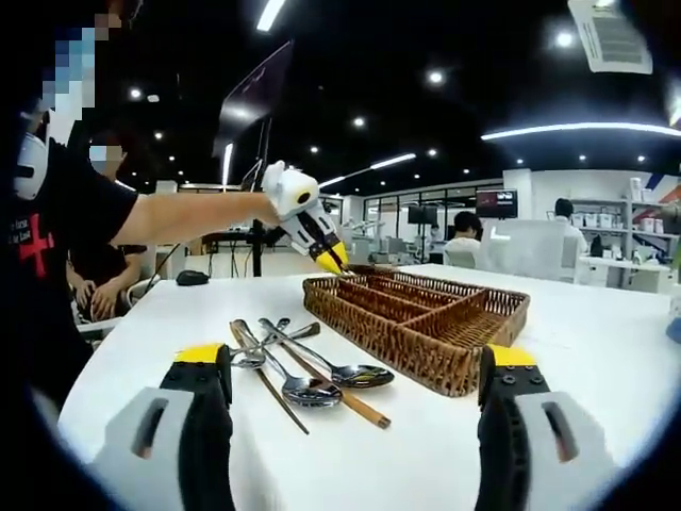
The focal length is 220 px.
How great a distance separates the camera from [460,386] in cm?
15.6

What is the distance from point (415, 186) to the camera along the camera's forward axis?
5.382m

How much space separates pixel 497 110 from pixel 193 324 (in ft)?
12.165

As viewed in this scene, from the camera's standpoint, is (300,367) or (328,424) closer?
(328,424)

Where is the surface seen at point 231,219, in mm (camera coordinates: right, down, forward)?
(-211, -51, 351)

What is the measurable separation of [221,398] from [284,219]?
30.4 cm

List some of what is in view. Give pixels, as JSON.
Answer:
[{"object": "strip light", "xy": [585, 126]}, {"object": "white table", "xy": [596, 351]}]

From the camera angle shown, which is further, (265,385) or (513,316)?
(513,316)

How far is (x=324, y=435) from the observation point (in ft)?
0.397

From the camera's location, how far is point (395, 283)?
451 mm

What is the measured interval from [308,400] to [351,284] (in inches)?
11.31

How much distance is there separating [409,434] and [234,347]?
8.70 inches

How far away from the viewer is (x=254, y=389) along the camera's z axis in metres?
0.166

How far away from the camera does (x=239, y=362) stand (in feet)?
0.614

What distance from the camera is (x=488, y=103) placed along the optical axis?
2196mm

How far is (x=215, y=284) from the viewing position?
520 millimetres

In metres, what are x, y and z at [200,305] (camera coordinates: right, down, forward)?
(-0.294, 0.109, 0.355)

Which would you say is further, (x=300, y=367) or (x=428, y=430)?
(x=300, y=367)
